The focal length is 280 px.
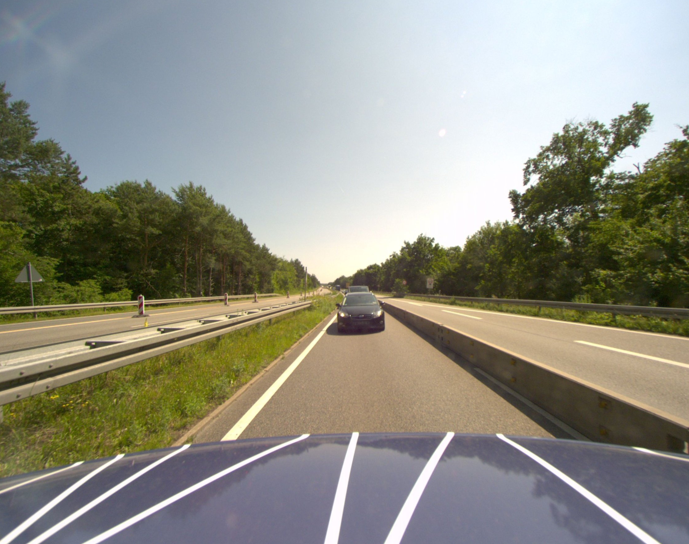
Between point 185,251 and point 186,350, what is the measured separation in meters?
36.6

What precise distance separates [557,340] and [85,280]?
38590 mm

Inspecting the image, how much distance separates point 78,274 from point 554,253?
51.5 metres

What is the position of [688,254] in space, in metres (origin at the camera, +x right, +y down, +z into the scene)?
(13.25, -0.67, 10.26)

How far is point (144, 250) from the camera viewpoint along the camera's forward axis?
34460 millimetres

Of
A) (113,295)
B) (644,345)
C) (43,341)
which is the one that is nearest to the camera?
(644,345)

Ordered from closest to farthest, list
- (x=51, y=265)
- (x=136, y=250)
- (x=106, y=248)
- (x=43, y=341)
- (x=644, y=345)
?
(x=644, y=345)
(x=43, y=341)
(x=51, y=265)
(x=106, y=248)
(x=136, y=250)

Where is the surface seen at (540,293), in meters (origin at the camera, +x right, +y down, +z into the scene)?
(21.17, 2.34, 29.11)

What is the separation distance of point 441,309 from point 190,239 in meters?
36.2

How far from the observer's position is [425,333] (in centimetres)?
909

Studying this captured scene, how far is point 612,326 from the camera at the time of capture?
9508 mm

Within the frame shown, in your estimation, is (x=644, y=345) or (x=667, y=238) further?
(x=667, y=238)

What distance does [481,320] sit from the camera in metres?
13.4

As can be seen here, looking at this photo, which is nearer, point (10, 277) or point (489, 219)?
point (10, 277)

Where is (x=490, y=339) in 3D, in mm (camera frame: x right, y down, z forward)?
(4697, 2175, 8617)

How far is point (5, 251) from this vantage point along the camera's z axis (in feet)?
58.1

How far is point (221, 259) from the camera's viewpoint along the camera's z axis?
48.5 meters

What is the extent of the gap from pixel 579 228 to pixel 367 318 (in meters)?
30.6

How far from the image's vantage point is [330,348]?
26.5 ft

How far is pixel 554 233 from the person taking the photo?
3109 centimetres

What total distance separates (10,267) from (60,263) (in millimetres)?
12122

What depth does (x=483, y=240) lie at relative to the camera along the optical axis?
158 ft

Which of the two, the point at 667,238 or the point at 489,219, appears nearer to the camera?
the point at 667,238
